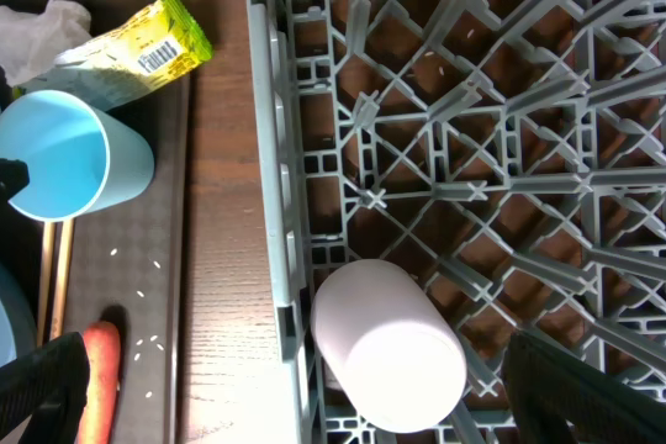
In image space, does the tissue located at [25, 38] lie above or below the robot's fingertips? above
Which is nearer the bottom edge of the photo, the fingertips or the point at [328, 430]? the point at [328, 430]
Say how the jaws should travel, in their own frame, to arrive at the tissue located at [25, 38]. 20.5 cm left, 7.1 cm up, 25.0 cm forward
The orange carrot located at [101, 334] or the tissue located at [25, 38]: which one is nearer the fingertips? closer: the orange carrot
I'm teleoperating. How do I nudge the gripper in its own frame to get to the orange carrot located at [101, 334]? 15.4 cm left, 13.7 cm down, 17.0 cm forward
